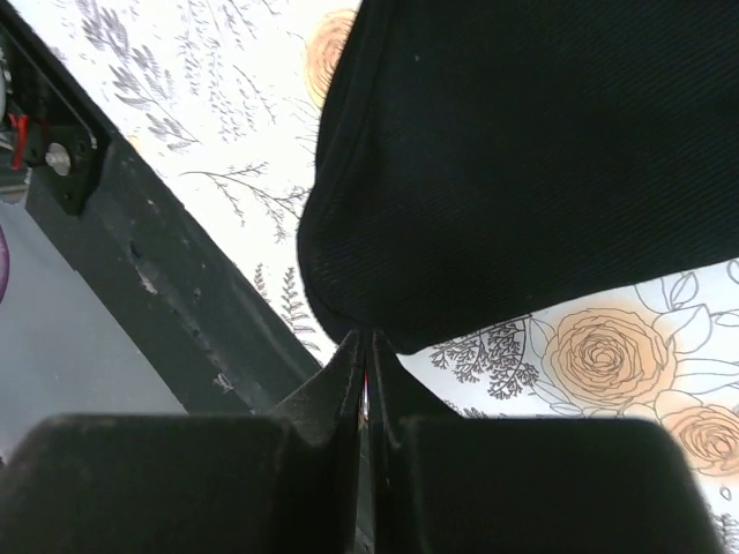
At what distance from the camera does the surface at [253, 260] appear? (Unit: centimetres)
I'd say 23.0 centimetres.

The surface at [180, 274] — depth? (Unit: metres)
Close to 0.264 metres.

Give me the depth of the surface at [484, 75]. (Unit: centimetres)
Approximately 14.0 centimetres.

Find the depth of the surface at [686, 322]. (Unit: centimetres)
Its depth is about 14.4 centimetres.

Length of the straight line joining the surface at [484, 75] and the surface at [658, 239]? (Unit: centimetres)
It's about 7.2 centimetres.

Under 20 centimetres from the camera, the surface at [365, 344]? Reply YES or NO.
YES.

